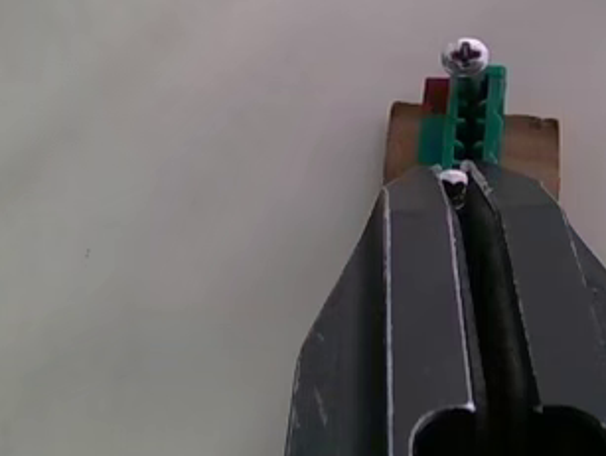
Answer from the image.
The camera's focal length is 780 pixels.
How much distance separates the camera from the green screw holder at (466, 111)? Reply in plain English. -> Somewhere near 4.3 inches.
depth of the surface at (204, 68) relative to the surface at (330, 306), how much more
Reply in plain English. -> Estimated 2.5 inches.
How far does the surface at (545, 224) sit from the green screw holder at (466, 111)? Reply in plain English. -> It's about 1.5 inches.
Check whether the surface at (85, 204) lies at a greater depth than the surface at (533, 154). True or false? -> True.
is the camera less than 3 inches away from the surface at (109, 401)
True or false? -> False.
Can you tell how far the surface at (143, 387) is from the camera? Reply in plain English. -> It's roughly 4.8 inches from the lens.
